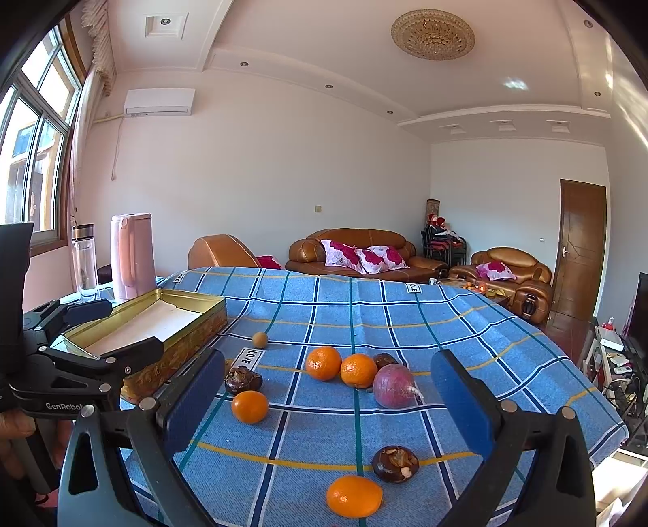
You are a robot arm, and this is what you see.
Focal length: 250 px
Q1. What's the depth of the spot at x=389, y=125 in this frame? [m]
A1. Its depth is about 3.511 m.

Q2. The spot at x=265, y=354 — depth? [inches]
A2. The depth is 14.4 in.

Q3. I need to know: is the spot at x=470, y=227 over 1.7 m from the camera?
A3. yes

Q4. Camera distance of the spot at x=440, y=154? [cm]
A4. Approximately 405.5 cm.

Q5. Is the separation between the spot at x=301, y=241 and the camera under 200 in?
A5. yes

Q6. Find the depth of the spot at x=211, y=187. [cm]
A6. It's roughly 234.6 cm from the lens.

